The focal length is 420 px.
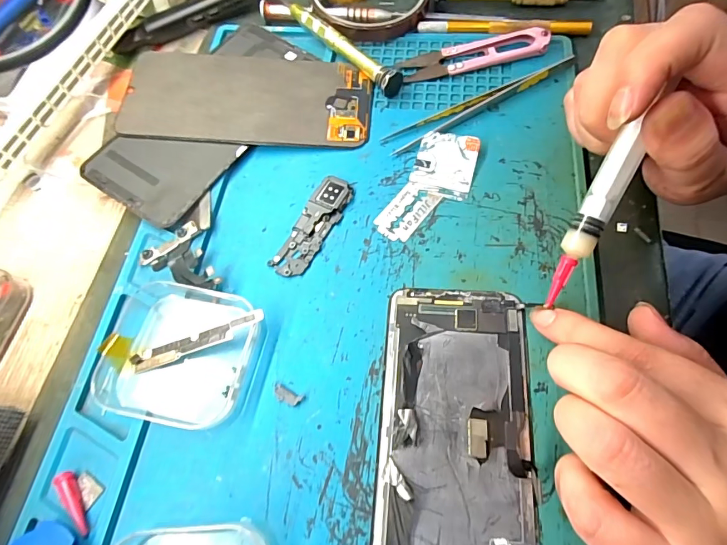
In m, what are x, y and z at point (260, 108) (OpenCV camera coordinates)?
(-0.063, -0.102, 0.266)

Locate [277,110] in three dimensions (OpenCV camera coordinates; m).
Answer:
(-0.053, -0.101, 0.266)

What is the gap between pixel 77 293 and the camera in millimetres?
242

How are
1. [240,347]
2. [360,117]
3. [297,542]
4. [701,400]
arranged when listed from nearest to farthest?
[701,400]
[297,542]
[240,347]
[360,117]

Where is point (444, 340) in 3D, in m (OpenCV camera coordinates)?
(0.040, 0.033, 0.200)

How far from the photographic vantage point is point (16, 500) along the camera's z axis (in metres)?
0.196

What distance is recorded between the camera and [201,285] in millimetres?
222

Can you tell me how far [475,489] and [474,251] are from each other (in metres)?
0.113

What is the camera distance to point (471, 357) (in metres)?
0.196

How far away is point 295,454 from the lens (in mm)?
190

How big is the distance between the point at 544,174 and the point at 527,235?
0.137 ft

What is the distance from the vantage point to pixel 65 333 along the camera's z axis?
23.2cm

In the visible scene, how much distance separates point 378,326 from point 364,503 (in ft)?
0.256

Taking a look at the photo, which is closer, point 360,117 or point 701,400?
point 701,400

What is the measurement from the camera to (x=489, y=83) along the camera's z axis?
0.269 m

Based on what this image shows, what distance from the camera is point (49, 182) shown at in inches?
10.90

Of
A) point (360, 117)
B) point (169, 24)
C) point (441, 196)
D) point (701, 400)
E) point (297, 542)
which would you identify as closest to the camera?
point (701, 400)

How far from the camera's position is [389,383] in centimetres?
19.6

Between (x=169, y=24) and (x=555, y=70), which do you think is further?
(x=169, y=24)

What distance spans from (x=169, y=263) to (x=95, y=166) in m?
0.077

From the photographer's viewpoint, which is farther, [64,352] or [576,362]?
[64,352]

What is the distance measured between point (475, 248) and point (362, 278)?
0.062 metres

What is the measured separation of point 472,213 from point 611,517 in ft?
0.492
